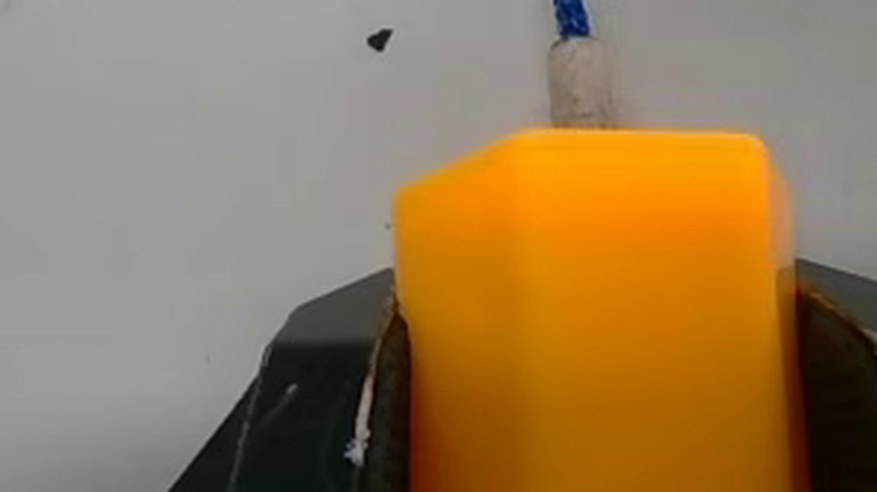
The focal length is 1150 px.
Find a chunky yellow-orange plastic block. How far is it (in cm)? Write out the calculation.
Location: (590, 272)
Edge pixels: (413, 362), (791, 341)
Apparent size = √((791 − 413)² + (362 − 341)²) = 379 px
Real size ≈ 2.7 cm
Distance = focal length × real size ÷ apparent size = 1150 × 2.7 ÷ 379 = 8.2 cm
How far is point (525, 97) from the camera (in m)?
0.107
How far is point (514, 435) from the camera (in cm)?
7.6
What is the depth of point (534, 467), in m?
0.074
